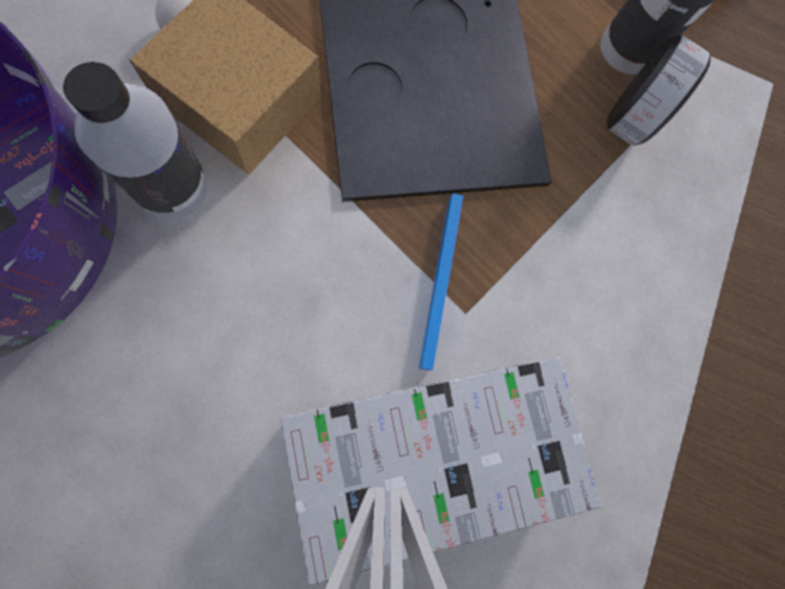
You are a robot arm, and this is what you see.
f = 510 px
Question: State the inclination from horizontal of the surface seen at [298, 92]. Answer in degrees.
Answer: 90

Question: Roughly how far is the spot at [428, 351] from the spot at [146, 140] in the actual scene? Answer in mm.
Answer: 239

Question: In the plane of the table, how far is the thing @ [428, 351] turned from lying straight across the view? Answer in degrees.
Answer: 79

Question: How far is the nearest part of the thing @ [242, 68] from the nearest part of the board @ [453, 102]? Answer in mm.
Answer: 8

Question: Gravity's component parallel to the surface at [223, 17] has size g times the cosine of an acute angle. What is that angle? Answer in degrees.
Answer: 90

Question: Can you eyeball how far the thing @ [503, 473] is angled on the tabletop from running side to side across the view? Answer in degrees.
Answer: 12

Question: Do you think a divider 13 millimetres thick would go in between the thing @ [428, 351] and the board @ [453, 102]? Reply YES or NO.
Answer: NO

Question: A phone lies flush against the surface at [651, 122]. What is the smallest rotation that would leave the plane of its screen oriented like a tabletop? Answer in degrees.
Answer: 70

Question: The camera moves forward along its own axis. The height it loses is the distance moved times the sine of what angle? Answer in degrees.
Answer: 77

